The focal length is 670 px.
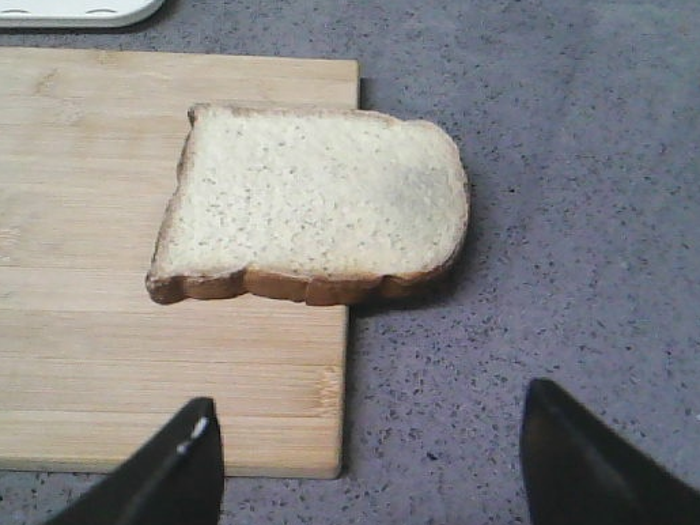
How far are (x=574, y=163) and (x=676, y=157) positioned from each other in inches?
2.24

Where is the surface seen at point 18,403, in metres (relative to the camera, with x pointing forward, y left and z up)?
(0.271, 0.131, -0.056)

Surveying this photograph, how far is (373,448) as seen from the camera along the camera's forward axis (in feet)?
0.901

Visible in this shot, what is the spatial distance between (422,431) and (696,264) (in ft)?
0.533

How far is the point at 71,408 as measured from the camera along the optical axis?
0.884 feet

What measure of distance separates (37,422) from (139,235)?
94mm

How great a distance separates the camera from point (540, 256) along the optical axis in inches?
12.98

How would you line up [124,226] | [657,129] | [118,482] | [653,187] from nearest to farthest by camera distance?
[118,482], [124,226], [653,187], [657,129]

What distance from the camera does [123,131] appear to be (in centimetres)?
35.7

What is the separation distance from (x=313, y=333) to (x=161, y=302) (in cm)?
6.8

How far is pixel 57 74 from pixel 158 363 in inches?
7.75

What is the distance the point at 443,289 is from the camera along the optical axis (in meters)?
0.319

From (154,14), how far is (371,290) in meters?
0.268

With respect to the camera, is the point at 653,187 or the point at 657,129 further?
the point at 657,129

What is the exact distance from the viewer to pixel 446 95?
0.397 meters

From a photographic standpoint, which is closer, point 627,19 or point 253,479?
point 253,479

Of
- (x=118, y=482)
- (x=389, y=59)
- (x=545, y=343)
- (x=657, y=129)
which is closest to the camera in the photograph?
(x=118, y=482)

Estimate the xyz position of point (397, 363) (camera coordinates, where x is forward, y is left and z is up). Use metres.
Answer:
(0.297, -0.021, -0.045)

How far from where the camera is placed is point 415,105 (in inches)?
15.46

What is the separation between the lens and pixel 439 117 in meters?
0.387

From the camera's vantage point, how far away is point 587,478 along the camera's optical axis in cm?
8.4

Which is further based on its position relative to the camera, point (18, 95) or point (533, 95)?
point (533, 95)

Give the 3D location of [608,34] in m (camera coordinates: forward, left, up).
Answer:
(0.429, -0.166, 0.146)
